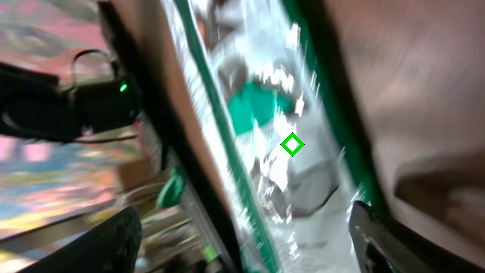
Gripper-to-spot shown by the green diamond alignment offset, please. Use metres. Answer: 0.023 m right and 0.022 m up, roughly.
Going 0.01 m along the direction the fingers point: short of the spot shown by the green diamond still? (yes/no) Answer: yes
